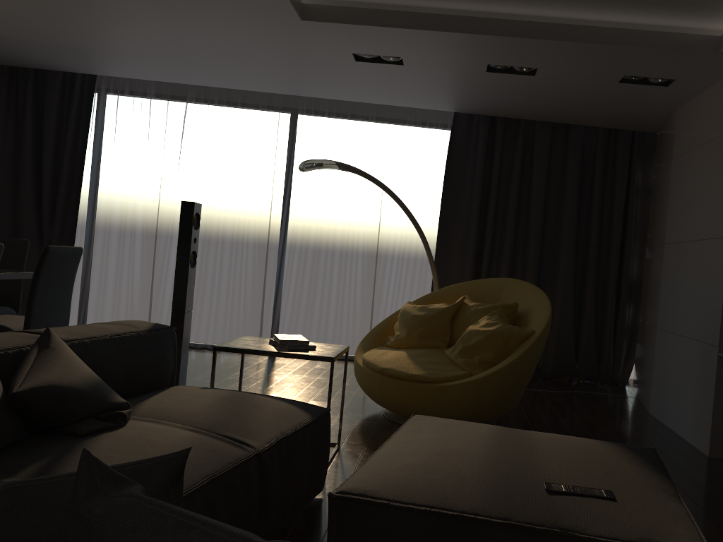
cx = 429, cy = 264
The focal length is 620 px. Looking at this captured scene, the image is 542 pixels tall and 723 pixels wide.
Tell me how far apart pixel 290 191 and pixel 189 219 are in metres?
2.98

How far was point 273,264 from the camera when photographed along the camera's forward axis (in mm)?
6270

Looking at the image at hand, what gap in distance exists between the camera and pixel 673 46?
3810mm

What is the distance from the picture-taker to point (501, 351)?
3887 mm

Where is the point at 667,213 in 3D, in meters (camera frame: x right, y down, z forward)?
(1.95, -0.42, 5.08)

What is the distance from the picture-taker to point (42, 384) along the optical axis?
1.83 m

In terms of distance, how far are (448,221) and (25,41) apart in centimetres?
377

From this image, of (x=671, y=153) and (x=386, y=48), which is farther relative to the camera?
(x=671, y=153)

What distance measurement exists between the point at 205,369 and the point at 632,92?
411cm

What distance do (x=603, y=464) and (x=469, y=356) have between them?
1.86 meters

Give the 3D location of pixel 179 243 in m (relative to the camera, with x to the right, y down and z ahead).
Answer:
(-1.31, -0.11, 3.25)

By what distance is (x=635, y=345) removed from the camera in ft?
20.3

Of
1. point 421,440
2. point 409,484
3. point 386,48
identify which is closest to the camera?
point 409,484

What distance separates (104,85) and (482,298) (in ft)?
14.3

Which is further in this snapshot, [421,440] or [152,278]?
[152,278]

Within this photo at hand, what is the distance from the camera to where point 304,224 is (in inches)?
248

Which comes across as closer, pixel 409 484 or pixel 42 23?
pixel 409 484

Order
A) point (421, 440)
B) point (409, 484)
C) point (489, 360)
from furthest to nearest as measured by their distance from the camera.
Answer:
1. point (489, 360)
2. point (421, 440)
3. point (409, 484)

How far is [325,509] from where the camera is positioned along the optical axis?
2.59 metres

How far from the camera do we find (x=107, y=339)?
249cm

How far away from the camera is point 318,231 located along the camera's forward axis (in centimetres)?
628

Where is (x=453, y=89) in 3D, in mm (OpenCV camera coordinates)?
(198, -1439, 5110)

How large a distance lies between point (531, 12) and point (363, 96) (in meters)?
2.08
